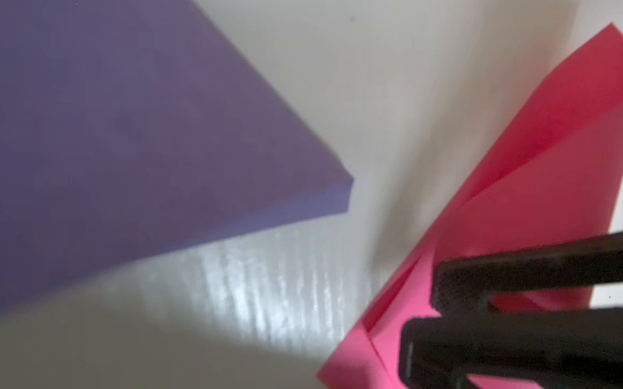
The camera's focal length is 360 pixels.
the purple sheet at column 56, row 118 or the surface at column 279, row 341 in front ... The purple sheet at column 56, row 118
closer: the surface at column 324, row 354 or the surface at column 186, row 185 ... The surface at column 186, row 185
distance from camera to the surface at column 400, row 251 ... 9.1 centimetres
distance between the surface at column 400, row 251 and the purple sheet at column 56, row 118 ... 7.1 centimetres
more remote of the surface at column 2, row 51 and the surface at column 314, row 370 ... The surface at column 314, row 370
